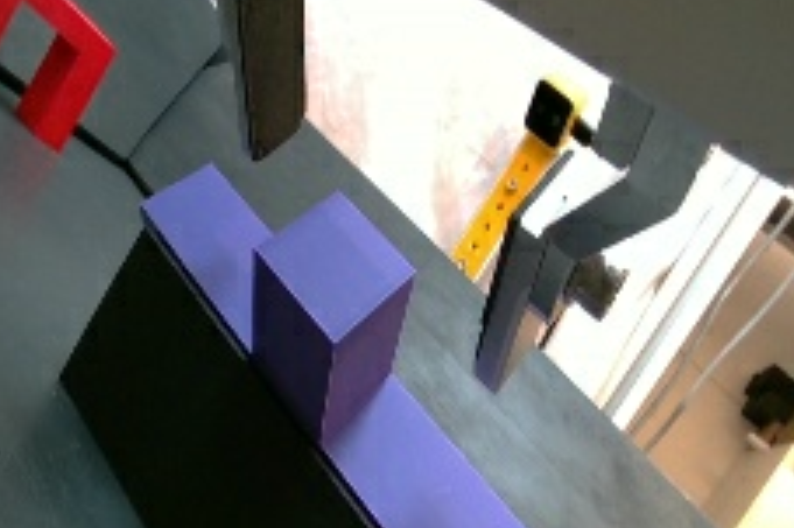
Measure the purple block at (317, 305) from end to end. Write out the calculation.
Actual size: about 4.6 cm
Edges: (259, 247), (385, 373)
Apparent size = sqrt((385 - 259)^2 + (373 - 247)^2) = 178 px
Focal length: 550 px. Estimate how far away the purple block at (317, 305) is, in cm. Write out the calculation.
Distance = focal length * actual size / apparent size = 550 * 4.6 / 178 = 14.2 cm
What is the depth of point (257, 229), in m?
0.190
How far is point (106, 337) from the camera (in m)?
0.179
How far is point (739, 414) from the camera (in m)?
2.297
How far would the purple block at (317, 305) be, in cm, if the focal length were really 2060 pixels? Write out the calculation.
Distance = focal length * actual size / apparent size = 2060 * 4.6 / 178 = 53.2 cm
